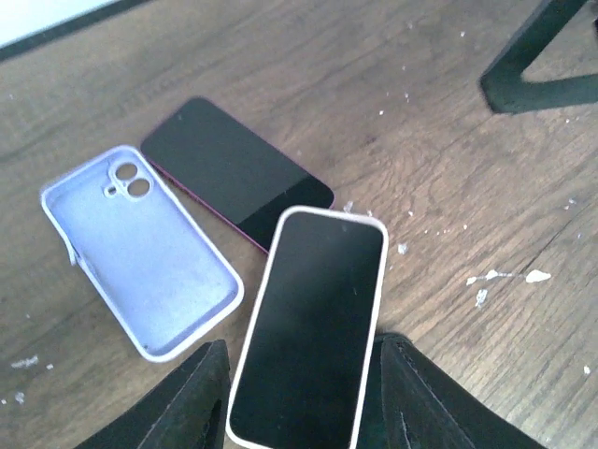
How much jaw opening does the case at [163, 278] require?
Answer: 76 millimetres
